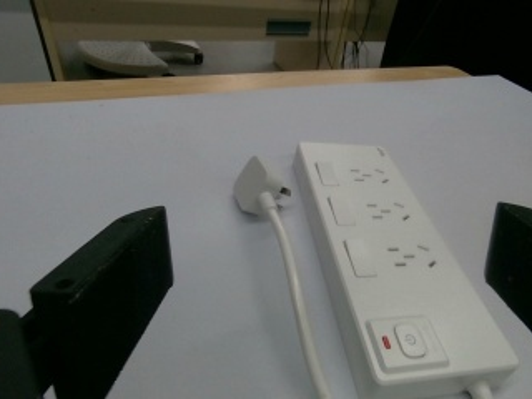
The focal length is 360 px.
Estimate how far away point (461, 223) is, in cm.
31.5
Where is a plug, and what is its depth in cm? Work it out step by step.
Pixel: (258, 182)
Endpoints: (240, 207), (272, 175)
Apparent size = √((272 − 240)² + (207 − 175)²) = 45 px
Physical size ≈ 3.5 cm
Depth = focal length × physical size ÷ apparent size = 360 × 3.5 ÷ 45 = 28.0 cm
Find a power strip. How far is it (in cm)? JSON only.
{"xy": [426, 344], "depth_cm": 18.8}
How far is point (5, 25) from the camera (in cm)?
111.8
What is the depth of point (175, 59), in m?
2.040
